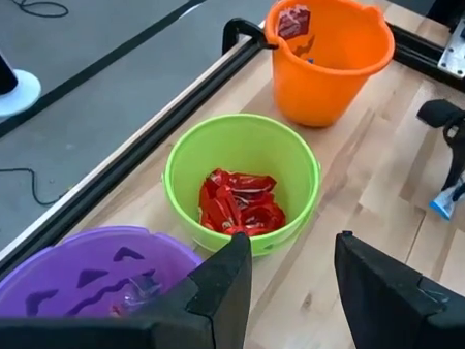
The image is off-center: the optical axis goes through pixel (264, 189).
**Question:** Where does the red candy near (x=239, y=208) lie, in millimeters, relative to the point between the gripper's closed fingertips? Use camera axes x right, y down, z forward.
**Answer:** [-39, 3, 279]

